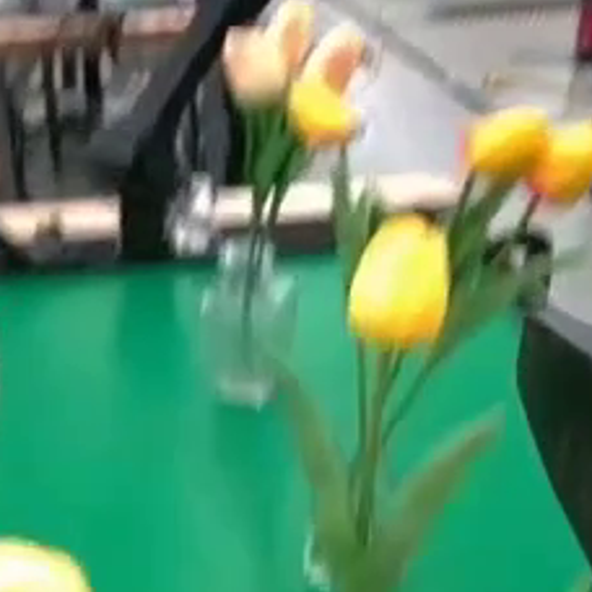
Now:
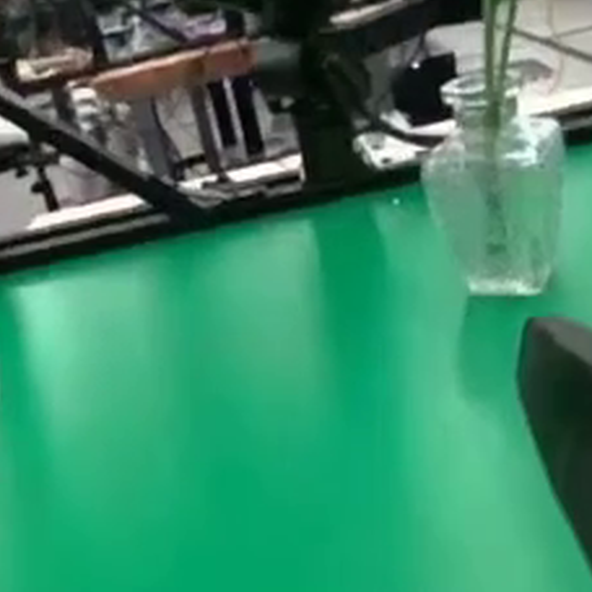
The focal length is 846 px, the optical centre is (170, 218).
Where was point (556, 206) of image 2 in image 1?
[289, 332]
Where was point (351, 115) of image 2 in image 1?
[166, 200]
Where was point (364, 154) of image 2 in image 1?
[170, 242]
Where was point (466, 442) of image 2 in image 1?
[191, 522]
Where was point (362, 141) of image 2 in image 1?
[170, 227]
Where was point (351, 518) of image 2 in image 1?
[109, 573]
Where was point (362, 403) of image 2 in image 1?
[131, 478]
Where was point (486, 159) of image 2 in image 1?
[243, 311]
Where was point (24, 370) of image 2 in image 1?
out of view
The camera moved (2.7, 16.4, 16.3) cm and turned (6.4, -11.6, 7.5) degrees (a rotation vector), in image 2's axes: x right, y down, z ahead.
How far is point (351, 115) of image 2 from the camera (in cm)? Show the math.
Match in image 1: (166, 200)
Lens distortion: small
Without the rotation = (166, 200) rotated by (-6.4, 11.6, -7.5) degrees = (343, 285)
Parallax in y = 285 - 115 = 170 px
Pixels from centre = 285 - 218 = 67 px
Depth = (focal length * move down - pixels from centre * move ahead) / parallax = (846 * 16.4 - 67 * 16.3) / 170 = (13874.4 - 1092.1) / 170 = 12782.3 / 170 = 75.2 cm
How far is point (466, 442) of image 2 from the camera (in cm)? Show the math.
Match in image 1: (191, 522)
Lens distortion: small
Without the rotation = (191, 522) rotated by (-6.4, 11.6, -7.5) degrees = (421, 628)
Parallax in y = 628 - 442 = 186 px
Pixels from centre = 628 - 218 = 410 px
Depth = (focal length * move down - pixels from centre * move ahead) / parallax = (846 * 16.4 - 410 * 16.3) / 186 = (13874.4 - 6683) / 186 = 7191.4 / 186 = 38.7 cm
